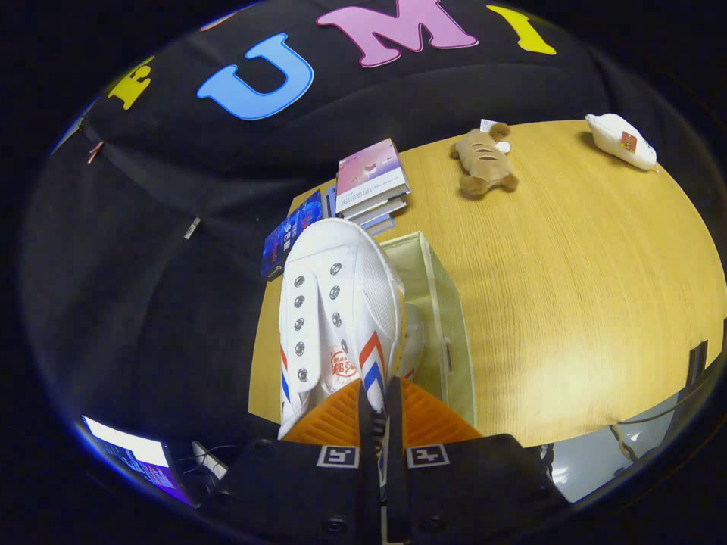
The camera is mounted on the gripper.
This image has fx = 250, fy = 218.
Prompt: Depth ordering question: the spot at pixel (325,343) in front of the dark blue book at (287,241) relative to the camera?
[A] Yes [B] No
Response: [A] Yes

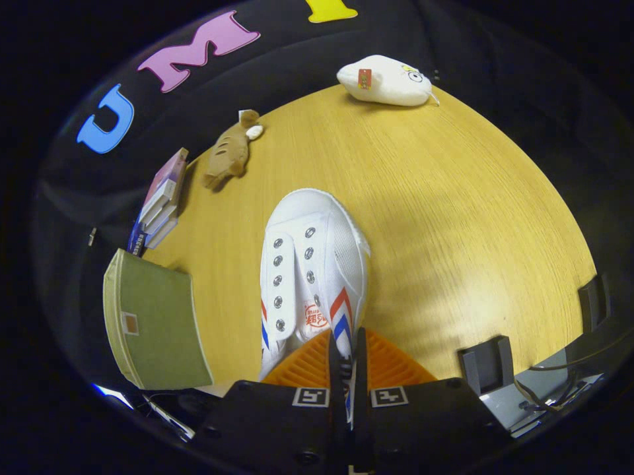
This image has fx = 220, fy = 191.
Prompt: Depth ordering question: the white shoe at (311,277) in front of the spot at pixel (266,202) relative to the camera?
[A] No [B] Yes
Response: [B] Yes

